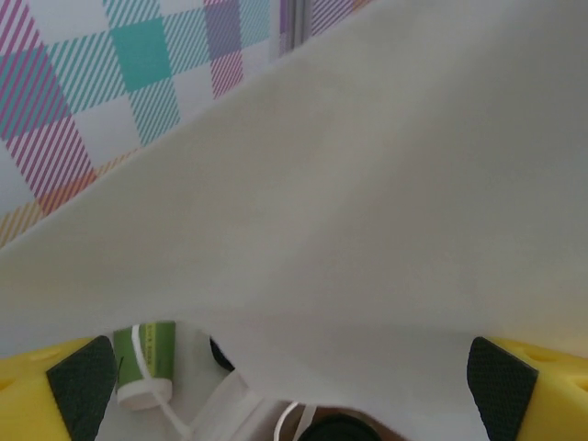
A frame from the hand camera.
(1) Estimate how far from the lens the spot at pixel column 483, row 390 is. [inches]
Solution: 3.5 in
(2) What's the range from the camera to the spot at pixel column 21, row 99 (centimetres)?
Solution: 42.3 cm
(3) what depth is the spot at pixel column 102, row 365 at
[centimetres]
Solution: 8.9 cm
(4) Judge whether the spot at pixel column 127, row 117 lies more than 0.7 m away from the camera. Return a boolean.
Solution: false
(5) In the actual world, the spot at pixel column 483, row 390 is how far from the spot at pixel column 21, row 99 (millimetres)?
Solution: 530 mm
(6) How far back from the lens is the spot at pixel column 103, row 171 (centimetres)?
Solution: 55.4 cm
